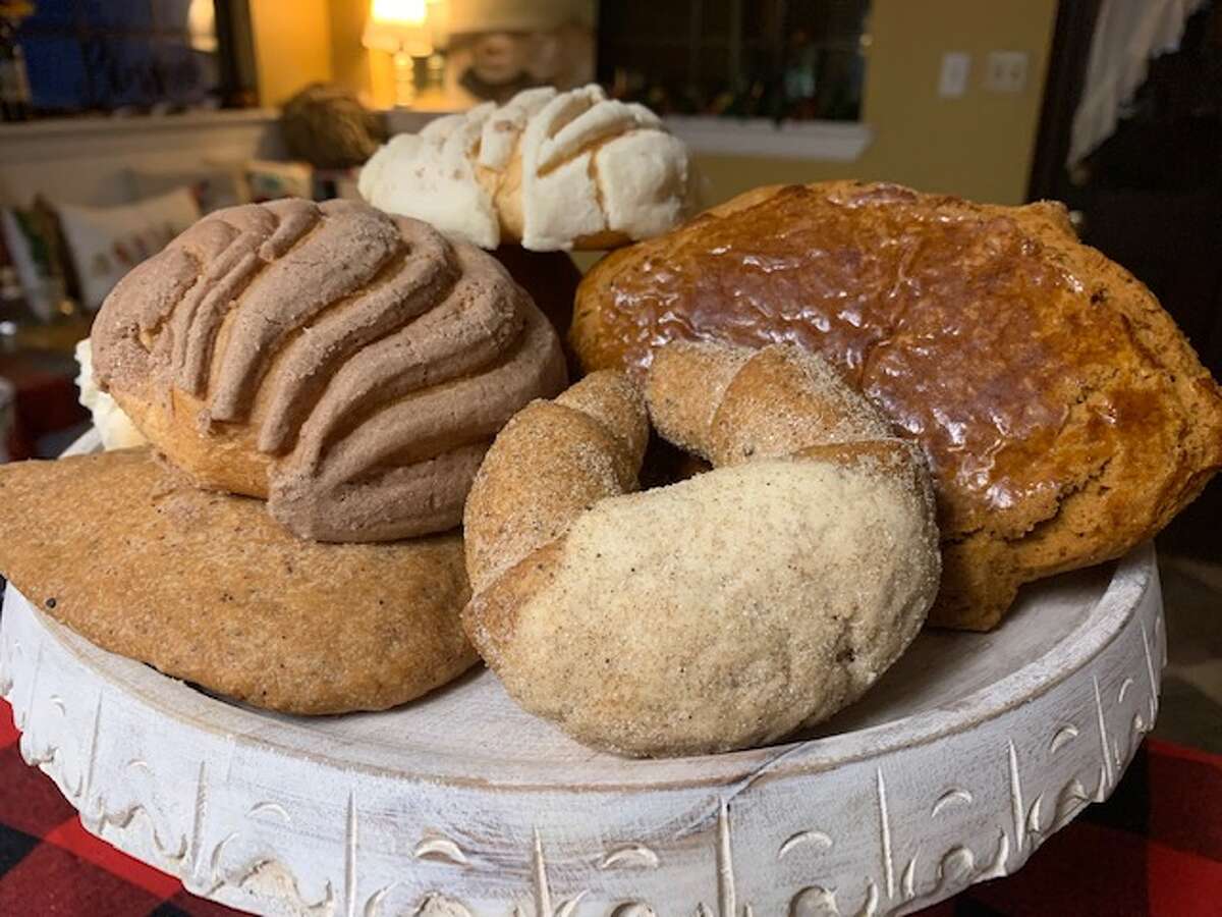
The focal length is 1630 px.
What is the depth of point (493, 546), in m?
0.39
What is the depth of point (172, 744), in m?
0.36
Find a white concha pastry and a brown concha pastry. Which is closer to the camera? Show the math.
White concha pastry: at (538, 172), depth ≈ 49.5 cm
Brown concha pastry: at (326, 365), depth ≈ 40.4 cm
Depths: 40.4 < 49.5
Answer: brown concha pastry
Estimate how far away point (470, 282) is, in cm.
43.3
